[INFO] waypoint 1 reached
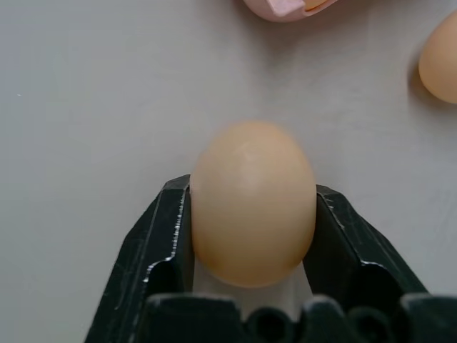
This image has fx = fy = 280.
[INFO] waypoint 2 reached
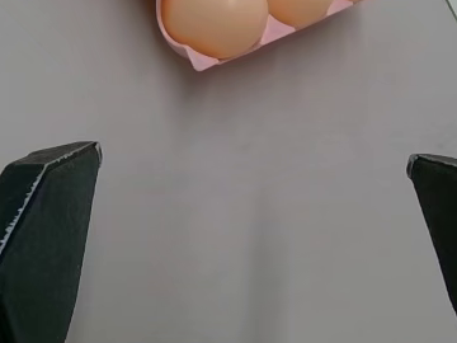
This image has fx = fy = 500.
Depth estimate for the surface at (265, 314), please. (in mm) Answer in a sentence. The depth is 204 millimetres.
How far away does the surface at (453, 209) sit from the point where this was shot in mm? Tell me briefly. 86 millimetres, roughly.
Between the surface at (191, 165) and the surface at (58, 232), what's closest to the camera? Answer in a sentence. The surface at (58, 232) is nearer.
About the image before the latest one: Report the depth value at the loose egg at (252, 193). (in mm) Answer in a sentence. The loose egg at (252, 193) sits about 70 millimetres away.
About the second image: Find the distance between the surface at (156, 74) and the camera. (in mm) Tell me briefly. Roughly 218 millimetres.
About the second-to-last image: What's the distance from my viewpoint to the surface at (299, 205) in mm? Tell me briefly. About 72 millimetres.
